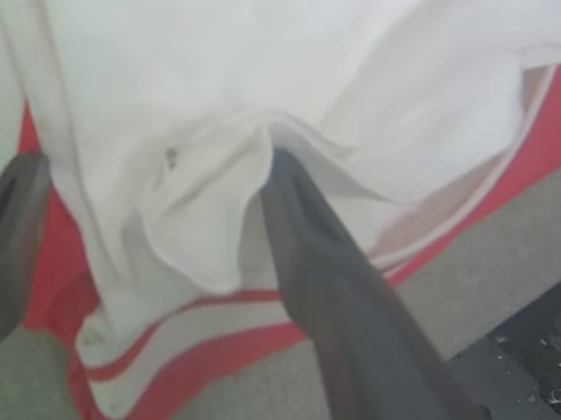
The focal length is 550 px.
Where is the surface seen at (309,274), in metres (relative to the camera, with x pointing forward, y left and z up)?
(0.085, -0.004, -0.009)

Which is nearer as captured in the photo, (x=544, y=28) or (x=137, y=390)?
(x=137, y=390)

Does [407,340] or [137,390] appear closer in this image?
[407,340]

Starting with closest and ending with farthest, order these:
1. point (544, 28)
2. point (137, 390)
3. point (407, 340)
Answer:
point (407, 340)
point (137, 390)
point (544, 28)

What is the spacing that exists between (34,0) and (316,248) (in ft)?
0.230

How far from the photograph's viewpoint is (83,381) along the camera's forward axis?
116mm

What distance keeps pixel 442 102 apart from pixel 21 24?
0.094 meters

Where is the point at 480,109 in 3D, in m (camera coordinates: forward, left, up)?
(0.134, -0.046, 0.024)

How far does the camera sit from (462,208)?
171 mm

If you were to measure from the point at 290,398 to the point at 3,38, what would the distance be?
11.1 cm

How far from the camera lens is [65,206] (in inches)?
4.23

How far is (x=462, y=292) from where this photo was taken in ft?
0.607

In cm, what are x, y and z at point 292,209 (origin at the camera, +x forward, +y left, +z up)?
(9.3, -0.2, 0.0)

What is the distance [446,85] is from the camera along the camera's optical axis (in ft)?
0.443

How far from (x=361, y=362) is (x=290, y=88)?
7.4 cm

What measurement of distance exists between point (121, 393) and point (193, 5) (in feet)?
0.278

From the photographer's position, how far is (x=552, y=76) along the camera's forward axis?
6.98 inches

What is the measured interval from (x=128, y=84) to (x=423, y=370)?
0.243 ft

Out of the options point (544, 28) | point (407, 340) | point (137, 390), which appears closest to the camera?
point (407, 340)

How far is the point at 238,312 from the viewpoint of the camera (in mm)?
133

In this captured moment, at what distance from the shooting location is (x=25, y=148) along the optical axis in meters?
0.102

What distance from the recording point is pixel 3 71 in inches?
3.80
